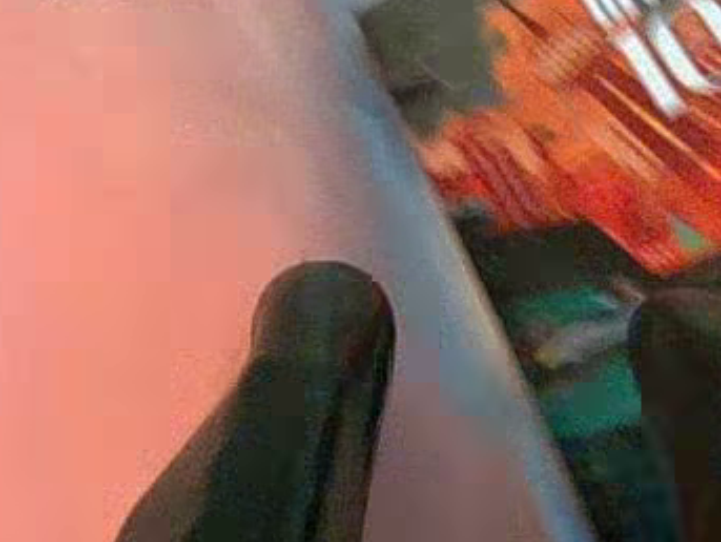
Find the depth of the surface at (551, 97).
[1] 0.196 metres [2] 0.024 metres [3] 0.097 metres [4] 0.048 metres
[1] 0.196 metres
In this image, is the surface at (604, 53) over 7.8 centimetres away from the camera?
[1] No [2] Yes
[2] Yes
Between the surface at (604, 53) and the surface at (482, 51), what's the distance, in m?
0.031 metres.
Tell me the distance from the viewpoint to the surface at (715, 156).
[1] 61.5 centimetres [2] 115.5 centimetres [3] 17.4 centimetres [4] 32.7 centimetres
[3] 17.4 centimetres
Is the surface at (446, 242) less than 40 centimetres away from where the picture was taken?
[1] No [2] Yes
[2] Yes
